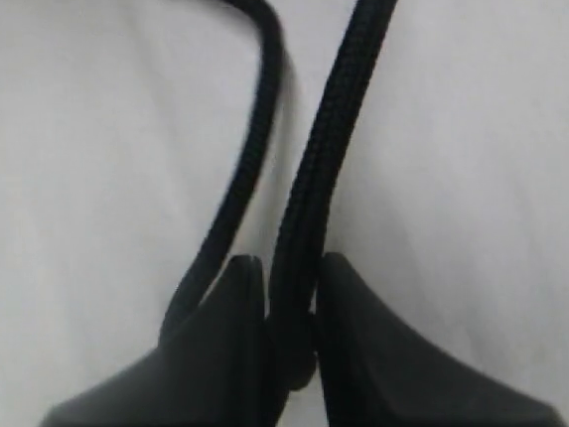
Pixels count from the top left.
> Camera-wise, point (x=224, y=392) or point (x=332, y=280), which is closer?
point (x=224, y=392)
> does point (x=205, y=138) sit closer to the lens than point (x=458, y=403) does
no
> Report the depth value at point (x=135, y=420). In cm, please. Roughly is fine.
about 5 cm
> Can you tell how far point (x=539, y=82) is from the camera (cm)? Roughly is fine.
about 15 cm
> Work out how far point (x=140, y=384) is from the camera's viewpoint. In cm, please. Roughly is fine.
about 6 cm
